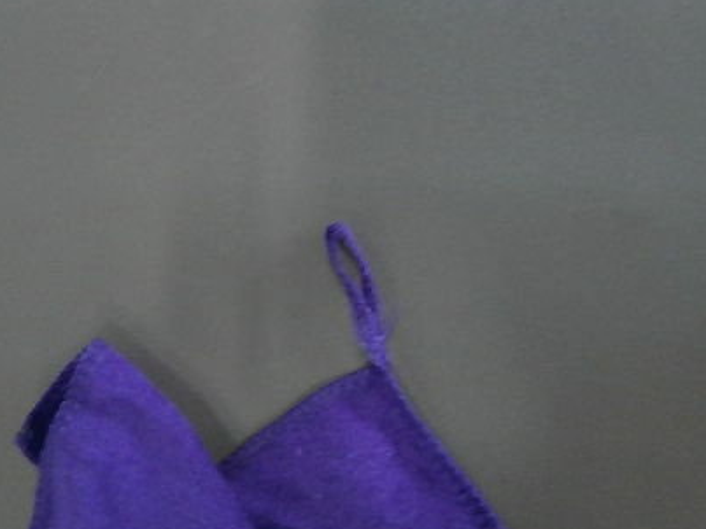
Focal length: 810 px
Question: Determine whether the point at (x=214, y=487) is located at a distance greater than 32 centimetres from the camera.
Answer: No

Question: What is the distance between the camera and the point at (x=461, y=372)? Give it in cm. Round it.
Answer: The depth is 26 centimetres.

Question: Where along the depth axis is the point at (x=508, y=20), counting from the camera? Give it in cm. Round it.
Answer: I'd say 26 centimetres.

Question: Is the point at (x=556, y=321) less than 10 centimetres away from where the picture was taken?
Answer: No

